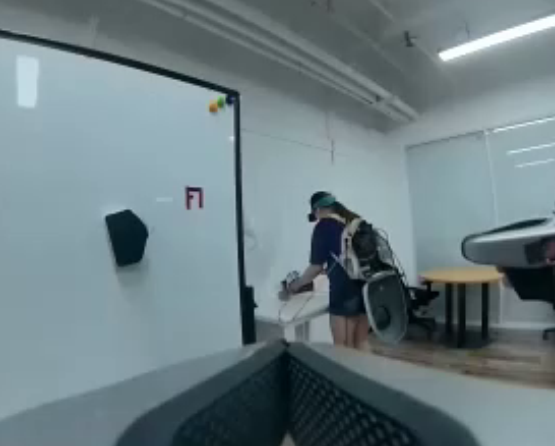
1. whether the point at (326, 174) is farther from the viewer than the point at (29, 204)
Yep
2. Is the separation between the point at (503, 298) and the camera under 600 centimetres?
Yep
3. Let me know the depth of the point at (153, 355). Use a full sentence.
From the viewpoint of this photo, the point at (153, 355) is 68.2 centimetres away.
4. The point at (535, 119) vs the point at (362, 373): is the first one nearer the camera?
Nope
